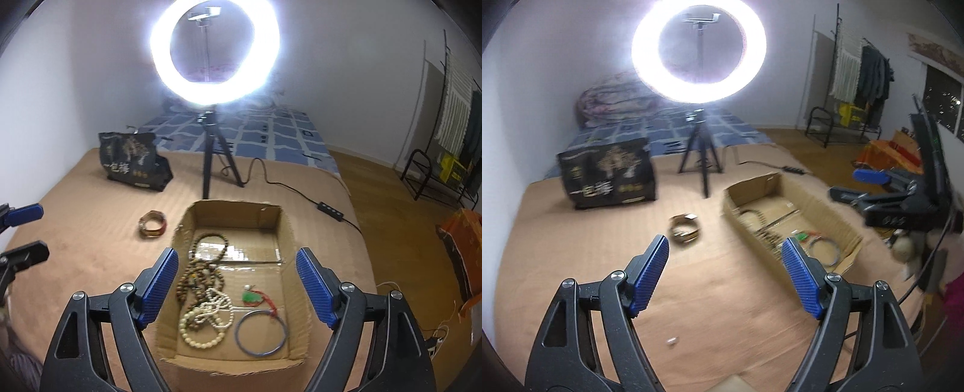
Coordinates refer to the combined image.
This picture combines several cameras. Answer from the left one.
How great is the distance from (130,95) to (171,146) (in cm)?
47.0

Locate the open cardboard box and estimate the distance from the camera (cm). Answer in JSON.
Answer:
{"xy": [288, 238], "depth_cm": 27.7}

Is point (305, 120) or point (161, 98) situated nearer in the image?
point (161, 98)

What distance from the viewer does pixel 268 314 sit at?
0.735ft

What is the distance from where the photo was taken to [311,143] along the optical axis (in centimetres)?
77.3

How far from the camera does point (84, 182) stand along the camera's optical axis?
1.472ft

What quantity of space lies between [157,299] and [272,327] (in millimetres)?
202

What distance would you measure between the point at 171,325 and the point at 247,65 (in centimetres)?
40.1

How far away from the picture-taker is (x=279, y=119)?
41.29 inches

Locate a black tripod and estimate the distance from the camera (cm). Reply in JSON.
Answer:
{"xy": [208, 157], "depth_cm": 38.0}

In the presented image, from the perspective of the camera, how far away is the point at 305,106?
4.397ft

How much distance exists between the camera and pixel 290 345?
0.183m

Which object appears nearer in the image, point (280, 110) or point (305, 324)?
point (305, 324)

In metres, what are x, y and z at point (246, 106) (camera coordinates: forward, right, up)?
(1.014, 0.053, 0.564)

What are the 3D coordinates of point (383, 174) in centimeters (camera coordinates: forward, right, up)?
(130.2, 134.4, 24.0)

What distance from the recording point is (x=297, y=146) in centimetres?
72.8

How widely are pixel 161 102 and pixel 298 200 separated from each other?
1086 millimetres

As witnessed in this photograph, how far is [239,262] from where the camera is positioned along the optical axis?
0.958 feet

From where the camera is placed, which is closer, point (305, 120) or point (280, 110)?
point (305, 120)
